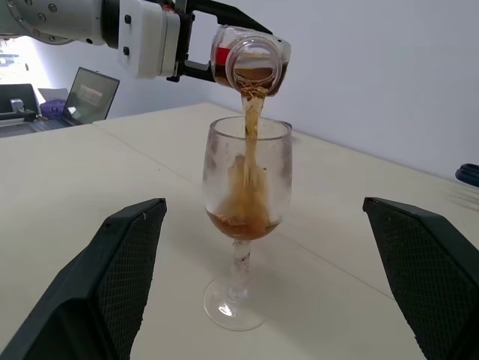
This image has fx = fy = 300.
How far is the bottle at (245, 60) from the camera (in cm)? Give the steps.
Real span ≈ 5.5 cm
Edge pixels: (211, 51), (286, 71)
Span in pixels = √((286 − 211)² + (71 − 51)²) = 78 px
Depth = focal length × real span / span in pixels = 300 × 5.5 / 78 = 21.2 cm
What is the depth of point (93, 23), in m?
0.222
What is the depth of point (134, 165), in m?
0.492
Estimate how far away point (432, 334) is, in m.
0.068
